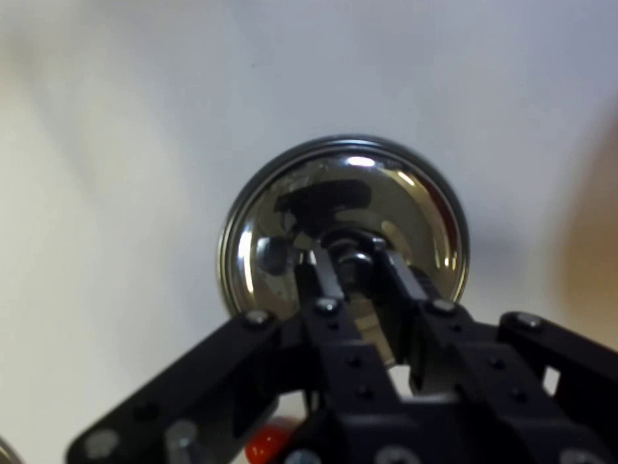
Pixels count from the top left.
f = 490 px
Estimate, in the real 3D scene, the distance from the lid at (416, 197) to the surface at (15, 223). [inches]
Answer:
5.6 in.
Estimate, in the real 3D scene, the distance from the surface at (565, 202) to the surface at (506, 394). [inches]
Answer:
4.6 in.
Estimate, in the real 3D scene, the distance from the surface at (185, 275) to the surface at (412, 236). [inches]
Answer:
3.3 in.
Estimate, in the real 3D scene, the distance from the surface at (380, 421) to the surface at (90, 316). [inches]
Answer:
5.3 in.
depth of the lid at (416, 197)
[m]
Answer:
0.175 m.
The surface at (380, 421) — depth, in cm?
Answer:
8.1 cm.
